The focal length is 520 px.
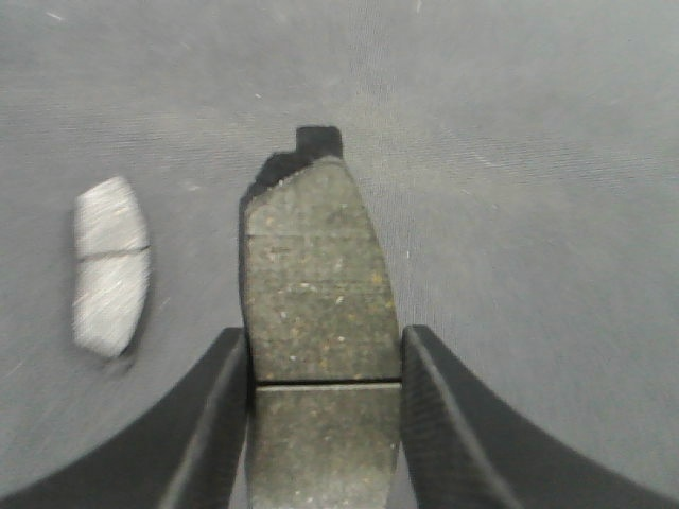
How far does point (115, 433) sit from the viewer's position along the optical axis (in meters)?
0.273

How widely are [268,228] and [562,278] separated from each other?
29.1cm

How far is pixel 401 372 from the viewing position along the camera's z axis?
0.397 ft

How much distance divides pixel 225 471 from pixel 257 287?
0.143 feet

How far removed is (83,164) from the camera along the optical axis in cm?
32.5

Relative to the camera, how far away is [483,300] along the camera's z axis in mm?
342

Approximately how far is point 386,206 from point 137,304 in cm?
17.0

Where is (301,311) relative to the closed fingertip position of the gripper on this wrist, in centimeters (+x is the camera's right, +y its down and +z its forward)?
(-0.5, -1.0, 0.9)

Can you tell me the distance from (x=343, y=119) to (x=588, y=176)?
19.1 centimetres

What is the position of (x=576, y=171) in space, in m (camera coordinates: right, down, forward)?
(0.192, -0.045, 0.397)

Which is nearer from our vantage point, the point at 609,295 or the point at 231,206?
the point at 231,206

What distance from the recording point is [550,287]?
0.355 m

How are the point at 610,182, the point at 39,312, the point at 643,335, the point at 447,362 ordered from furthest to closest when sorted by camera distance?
1. the point at 610,182
2. the point at 643,335
3. the point at 39,312
4. the point at 447,362

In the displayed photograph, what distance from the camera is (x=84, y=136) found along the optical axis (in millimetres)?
333

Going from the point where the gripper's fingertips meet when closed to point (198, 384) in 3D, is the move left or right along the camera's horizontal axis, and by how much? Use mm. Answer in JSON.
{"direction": "left", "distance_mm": 21}

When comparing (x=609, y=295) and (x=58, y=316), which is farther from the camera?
(x=609, y=295)

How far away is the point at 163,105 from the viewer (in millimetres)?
352

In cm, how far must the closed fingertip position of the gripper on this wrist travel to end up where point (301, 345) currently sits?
1.0

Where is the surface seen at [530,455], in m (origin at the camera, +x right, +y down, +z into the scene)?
(0.028, 0.030, 0.071)

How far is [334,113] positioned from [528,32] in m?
0.202

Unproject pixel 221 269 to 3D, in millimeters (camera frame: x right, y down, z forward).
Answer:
(-61, 23, 317)

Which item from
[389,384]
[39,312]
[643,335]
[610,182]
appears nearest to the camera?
[389,384]

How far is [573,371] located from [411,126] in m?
0.198

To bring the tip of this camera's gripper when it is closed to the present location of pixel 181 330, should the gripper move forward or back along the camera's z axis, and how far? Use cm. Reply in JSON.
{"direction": "forward", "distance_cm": 17.8}

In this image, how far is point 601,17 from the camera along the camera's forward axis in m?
0.476

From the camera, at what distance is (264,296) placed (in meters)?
0.126

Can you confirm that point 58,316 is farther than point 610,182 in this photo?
No
